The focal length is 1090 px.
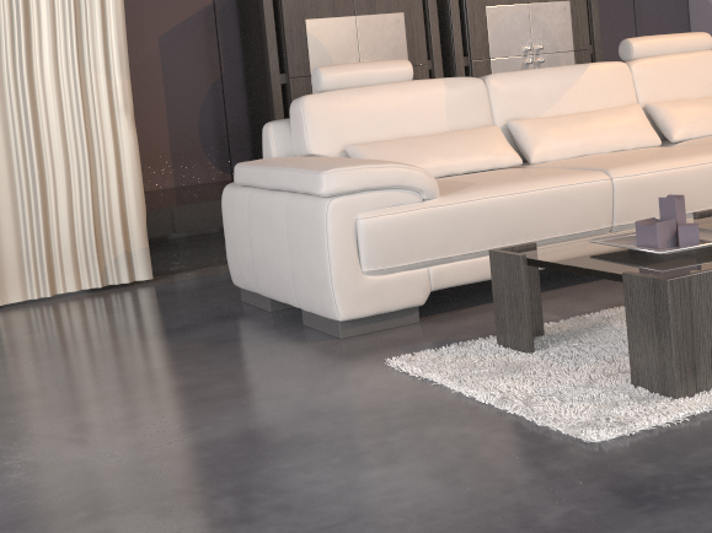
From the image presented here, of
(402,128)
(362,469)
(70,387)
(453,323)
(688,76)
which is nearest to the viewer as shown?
(362,469)

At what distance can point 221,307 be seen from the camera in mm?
4065

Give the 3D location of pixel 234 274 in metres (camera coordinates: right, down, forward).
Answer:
(-0.46, 0.03, 4.09)

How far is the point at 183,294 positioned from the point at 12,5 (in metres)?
1.38

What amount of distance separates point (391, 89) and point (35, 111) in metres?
1.51

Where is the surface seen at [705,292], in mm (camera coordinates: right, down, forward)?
(786, 57, 2494)

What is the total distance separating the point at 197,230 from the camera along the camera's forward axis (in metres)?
4.99

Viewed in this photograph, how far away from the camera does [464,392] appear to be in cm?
269

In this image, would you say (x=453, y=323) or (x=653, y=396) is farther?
(x=453, y=323)

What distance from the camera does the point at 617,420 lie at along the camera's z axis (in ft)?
7.87

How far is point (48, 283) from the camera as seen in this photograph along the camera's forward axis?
4.54m

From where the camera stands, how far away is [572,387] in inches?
104

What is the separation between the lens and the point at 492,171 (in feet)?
13.4

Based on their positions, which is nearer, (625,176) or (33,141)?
(625,176)

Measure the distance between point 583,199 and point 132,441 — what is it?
1.81 metres

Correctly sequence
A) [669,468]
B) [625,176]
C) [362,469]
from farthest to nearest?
[625,176]
[362,469]
[669,468]

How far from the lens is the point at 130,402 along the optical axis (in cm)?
292

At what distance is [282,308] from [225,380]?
89 centimetres

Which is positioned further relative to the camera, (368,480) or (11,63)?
(11,63)

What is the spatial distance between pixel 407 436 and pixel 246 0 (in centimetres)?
392

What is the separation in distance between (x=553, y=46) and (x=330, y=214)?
3.65m

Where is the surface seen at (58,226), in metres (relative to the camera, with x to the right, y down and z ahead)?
(-1.25, -0.17, 4.56)

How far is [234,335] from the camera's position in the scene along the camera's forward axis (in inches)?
141
